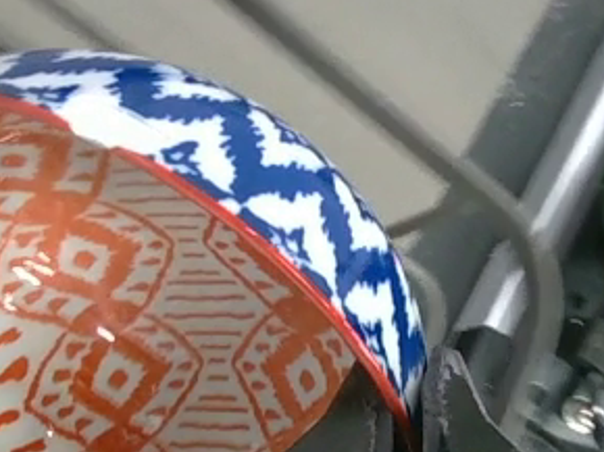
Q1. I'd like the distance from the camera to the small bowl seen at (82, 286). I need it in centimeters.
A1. 18.0 centimeters

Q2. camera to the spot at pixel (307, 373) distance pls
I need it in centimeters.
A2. 17.3 centimeters

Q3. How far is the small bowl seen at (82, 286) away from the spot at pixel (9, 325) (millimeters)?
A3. 17 millimeters

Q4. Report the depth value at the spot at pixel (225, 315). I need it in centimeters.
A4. 17.9 centimeters

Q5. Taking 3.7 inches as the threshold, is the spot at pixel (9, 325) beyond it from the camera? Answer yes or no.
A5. yes

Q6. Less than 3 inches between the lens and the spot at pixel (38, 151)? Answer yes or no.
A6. no

